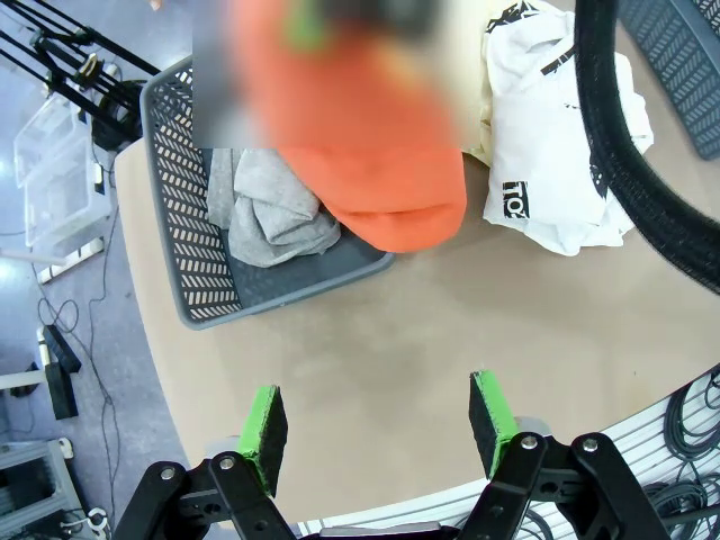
So how much further back is the surface at column 45, row 146 than the surface at column 323, row 208, then?
~47.8 inches

depth from camera for the surface at column 55, row 241
~63.1 inches

Is the surface at column 140, row 35 out past 100 inches from the camera? Write 1 for yes and 0 for no.
0

